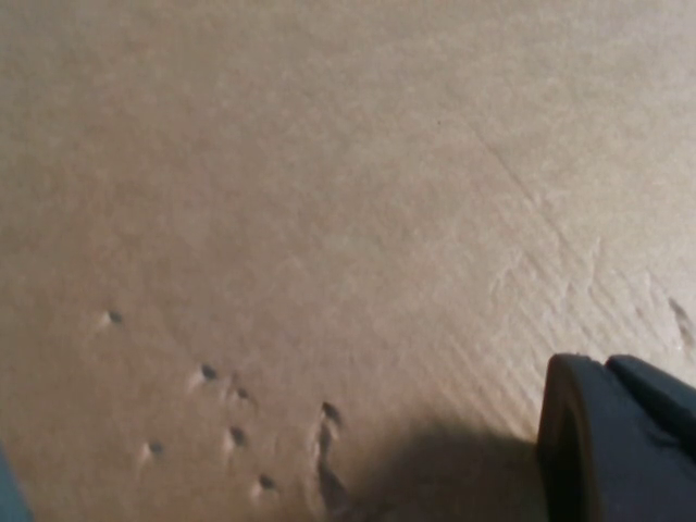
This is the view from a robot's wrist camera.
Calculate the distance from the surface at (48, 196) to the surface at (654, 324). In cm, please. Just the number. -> 12.3
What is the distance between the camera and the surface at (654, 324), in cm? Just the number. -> 14.1
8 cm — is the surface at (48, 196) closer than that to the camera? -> No
